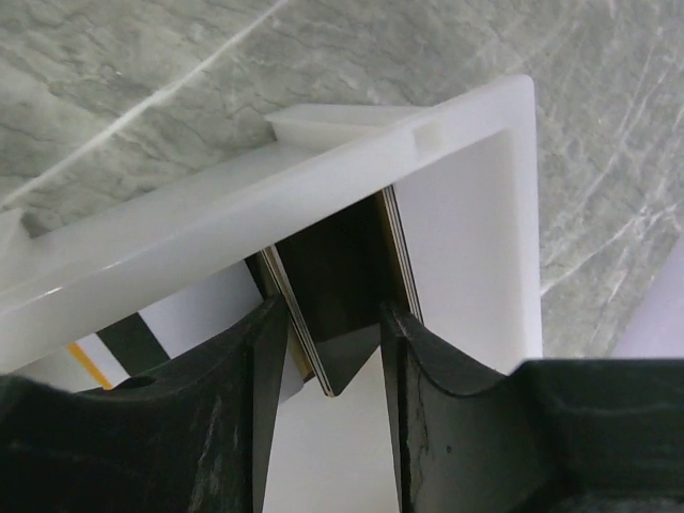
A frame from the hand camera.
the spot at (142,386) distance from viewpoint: 7.3cm
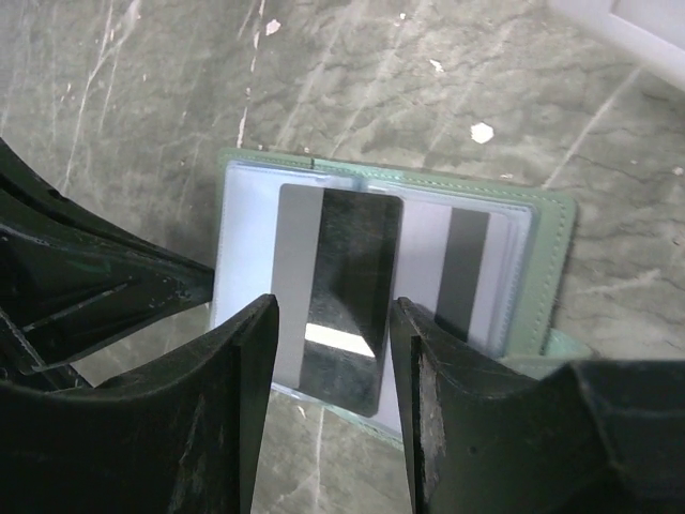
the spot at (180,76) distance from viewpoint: 22.9cm
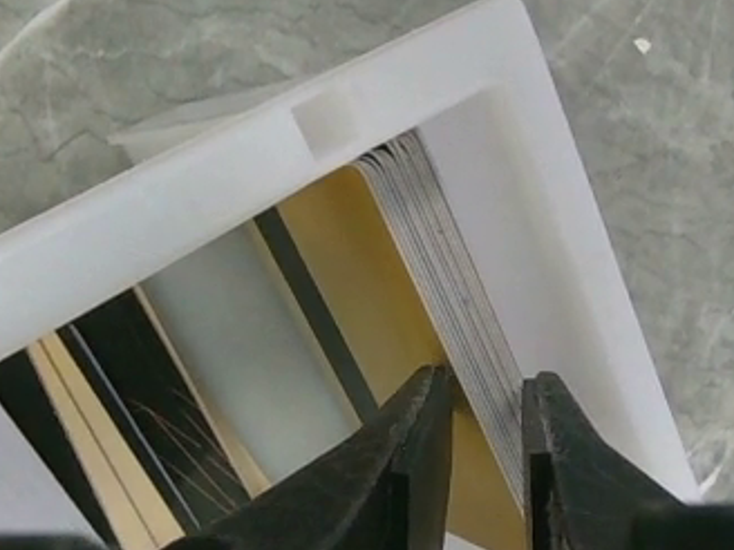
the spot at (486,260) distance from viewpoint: 12.7cm
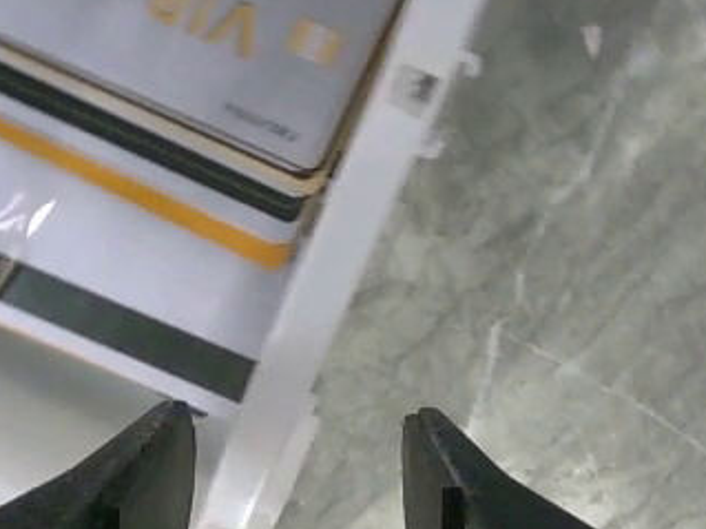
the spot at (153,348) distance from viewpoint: 22.4cm
